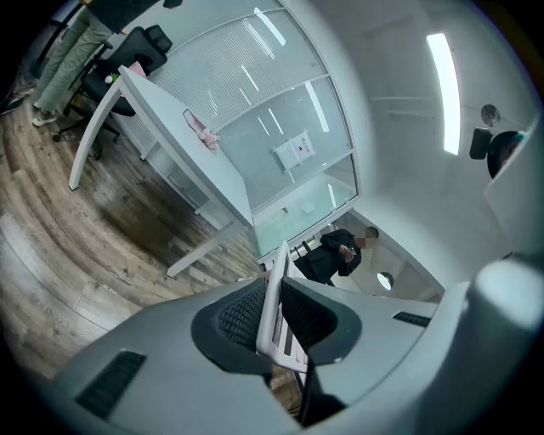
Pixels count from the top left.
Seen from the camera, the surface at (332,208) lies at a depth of 2.446 metres.
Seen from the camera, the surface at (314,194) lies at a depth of 2.597 metres.
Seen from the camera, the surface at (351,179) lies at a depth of 2.195 metres.
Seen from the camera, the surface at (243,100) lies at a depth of 1.093 metres.
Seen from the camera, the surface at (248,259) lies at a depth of 2.241 metres.
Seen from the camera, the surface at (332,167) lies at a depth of 2.059 metres.
